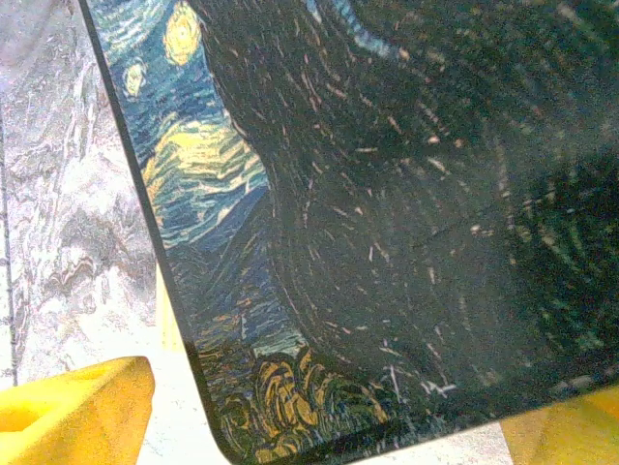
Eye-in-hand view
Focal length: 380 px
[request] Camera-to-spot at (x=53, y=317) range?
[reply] 316 mm
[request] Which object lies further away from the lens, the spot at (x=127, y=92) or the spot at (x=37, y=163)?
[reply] the spot at (x=37, y=163)
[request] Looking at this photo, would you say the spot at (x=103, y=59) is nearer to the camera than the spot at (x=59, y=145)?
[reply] yes
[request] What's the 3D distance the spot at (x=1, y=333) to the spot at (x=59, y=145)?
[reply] 210 mm
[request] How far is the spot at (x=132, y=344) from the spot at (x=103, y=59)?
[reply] 192 mm
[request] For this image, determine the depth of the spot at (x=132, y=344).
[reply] 248 mm
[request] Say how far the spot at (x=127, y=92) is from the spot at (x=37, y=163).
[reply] 318 mm
